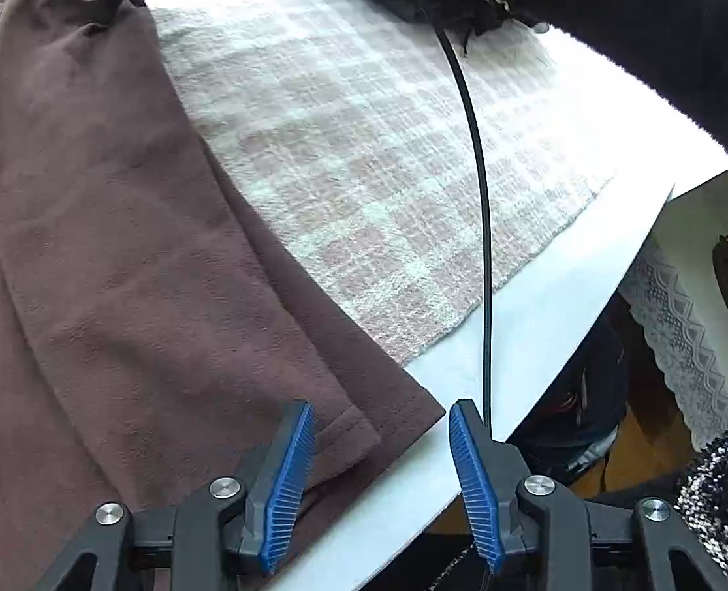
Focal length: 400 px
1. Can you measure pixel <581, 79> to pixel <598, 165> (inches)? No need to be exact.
7 in.
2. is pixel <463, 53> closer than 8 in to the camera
No.
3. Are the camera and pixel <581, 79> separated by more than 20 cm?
Yes.
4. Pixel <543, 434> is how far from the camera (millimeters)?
546 mm.
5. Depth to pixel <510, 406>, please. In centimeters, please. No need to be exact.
19 cm.
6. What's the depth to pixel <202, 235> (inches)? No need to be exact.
6 in.
